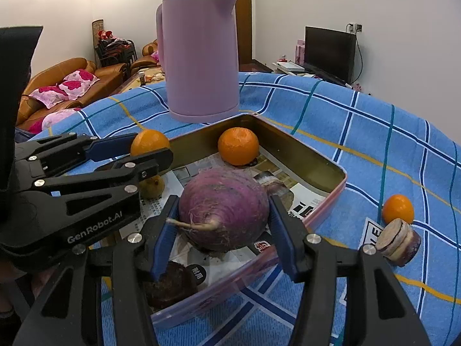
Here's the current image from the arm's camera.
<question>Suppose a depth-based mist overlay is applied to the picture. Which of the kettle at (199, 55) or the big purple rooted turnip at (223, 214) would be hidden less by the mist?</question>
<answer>the big purple rooted turnip</answer>
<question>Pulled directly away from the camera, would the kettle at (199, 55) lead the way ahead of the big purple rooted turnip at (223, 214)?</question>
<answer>yes</answer>
